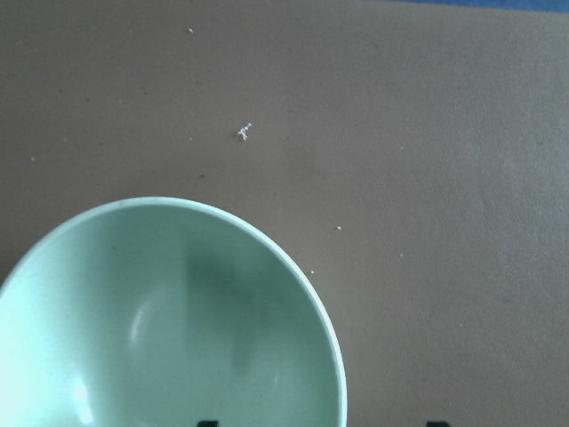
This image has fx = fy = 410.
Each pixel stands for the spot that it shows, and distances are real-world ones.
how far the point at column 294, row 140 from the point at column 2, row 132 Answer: ~15.7 centimetres
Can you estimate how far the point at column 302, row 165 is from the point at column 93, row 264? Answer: ~10.1 centimetres
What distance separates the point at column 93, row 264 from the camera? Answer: ~16.5 centimetres
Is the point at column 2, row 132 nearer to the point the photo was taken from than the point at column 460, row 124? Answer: no
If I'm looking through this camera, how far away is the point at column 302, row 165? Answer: ~19.7 centimetres
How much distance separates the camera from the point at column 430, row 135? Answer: ~19.0 centimetres
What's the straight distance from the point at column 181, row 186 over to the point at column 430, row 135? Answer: ~12.1 centimetres
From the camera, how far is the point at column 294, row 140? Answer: ~19.8 centimetres
